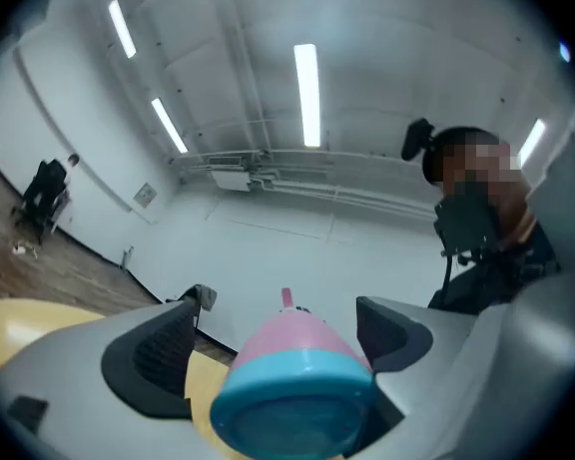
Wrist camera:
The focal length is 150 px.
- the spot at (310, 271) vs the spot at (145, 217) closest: the spot at (310, 271)
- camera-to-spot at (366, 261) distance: 8.9 feet
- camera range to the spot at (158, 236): 12.3 feet
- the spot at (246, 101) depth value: 8.0 feet
